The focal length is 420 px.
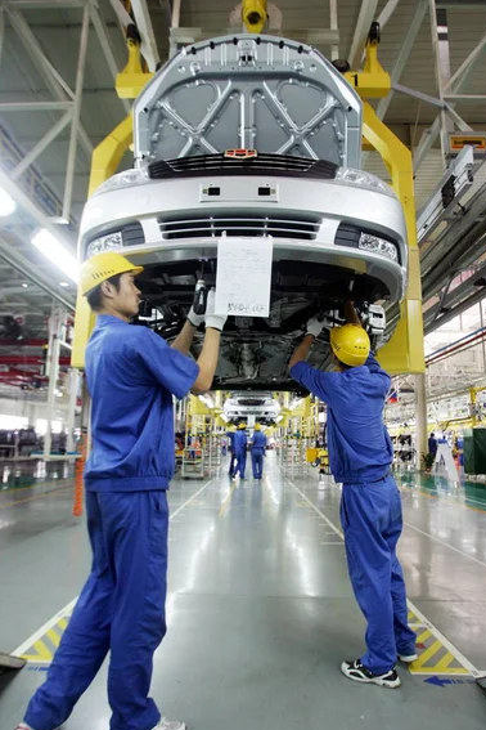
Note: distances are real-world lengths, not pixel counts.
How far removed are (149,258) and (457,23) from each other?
19.0ft

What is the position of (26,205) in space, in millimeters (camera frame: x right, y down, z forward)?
(-2009, -1477, 3973)

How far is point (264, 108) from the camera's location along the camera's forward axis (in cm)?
241

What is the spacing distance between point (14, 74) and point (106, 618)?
6.56m

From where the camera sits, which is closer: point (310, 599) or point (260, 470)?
point (310, 599)

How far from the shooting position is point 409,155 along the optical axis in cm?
273

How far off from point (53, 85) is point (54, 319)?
16.7ft

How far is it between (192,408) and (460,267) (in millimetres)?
6113

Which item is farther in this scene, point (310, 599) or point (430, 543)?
point (430, 543)

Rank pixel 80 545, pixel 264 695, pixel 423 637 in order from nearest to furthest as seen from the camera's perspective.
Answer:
pixel 264 695 → pixel 423 637 → pixel 80 545

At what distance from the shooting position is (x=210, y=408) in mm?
10491

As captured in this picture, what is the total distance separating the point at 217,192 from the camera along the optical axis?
6.02 ft

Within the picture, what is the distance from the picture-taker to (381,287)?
2233mm

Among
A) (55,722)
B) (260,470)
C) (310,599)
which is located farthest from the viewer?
(260,470)

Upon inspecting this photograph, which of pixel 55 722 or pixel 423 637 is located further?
pixel 423 637

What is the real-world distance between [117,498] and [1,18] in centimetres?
525

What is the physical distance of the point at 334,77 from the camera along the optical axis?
2351 mm

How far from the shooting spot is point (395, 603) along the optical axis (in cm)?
212

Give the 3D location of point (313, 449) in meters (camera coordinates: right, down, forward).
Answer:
(2.13, 2.59, 12.81)

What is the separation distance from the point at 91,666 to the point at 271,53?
299cm

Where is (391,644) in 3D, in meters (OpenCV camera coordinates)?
(0.68, 1.27, 1.90)

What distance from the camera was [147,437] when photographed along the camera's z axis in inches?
58.9

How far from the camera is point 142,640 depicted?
4.58 feet
